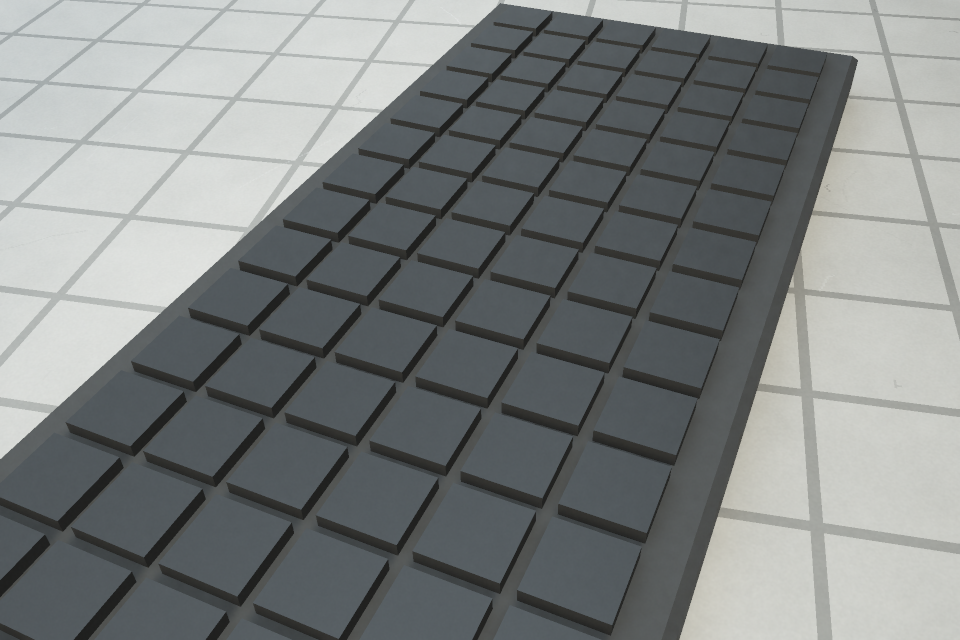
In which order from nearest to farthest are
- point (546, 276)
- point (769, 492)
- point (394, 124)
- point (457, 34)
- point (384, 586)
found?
point (384, 586), point (769, 492), point (546, 276), point (394, 124), point (457, 34)

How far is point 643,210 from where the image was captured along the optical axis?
9.14 inches

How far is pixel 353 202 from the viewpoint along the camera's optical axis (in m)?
0.238

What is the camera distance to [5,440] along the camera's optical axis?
20.0 centimetres

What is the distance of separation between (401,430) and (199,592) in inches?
1.81

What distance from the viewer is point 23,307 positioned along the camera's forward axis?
0.771ft

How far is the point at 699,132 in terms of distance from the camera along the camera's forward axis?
262mm

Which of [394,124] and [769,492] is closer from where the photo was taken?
[769,492]

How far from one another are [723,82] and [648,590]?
184mm

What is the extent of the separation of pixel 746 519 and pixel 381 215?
114 mm

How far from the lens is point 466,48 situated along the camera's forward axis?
308 mm

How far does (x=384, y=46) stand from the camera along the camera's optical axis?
351 mm

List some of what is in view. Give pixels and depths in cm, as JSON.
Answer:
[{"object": "keyboard", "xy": [450, 362], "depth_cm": 19.1}]

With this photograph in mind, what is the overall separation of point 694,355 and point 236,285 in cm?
10.3

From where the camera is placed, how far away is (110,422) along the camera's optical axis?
0.590ft

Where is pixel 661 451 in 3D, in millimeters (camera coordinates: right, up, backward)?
(34, -24, -171)

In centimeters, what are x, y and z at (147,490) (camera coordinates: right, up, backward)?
(-6.0, -3.1, -16.7)

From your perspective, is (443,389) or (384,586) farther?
(443,389)
